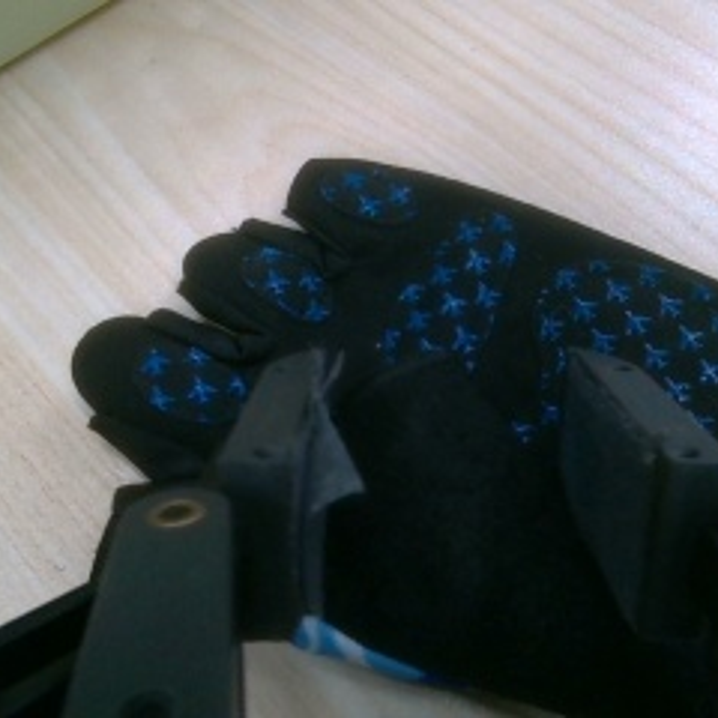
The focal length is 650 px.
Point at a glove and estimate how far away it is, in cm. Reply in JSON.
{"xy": [444, 285], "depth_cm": 10.3}
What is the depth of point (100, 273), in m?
0.127
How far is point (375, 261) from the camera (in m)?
0.107
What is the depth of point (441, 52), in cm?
15.1
